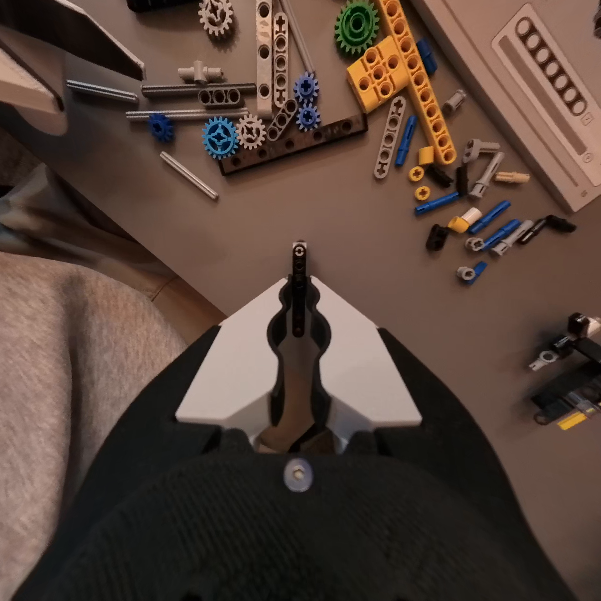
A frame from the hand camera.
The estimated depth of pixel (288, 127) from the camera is 5.5 in.
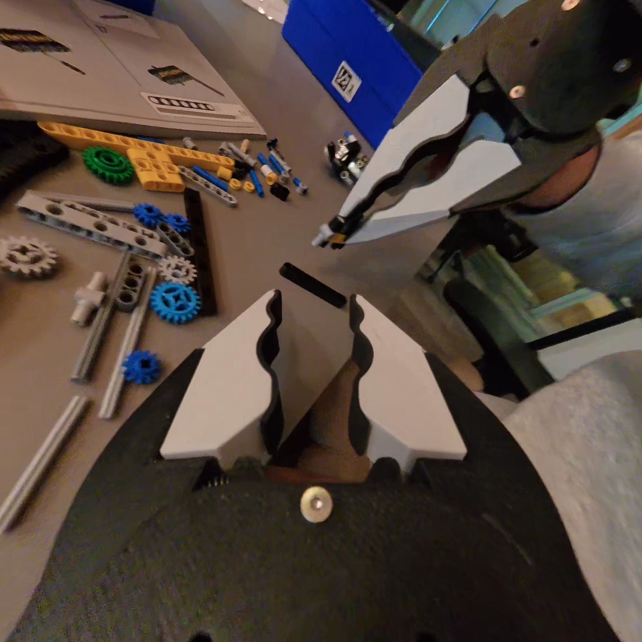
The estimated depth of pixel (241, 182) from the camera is 8.2 in.
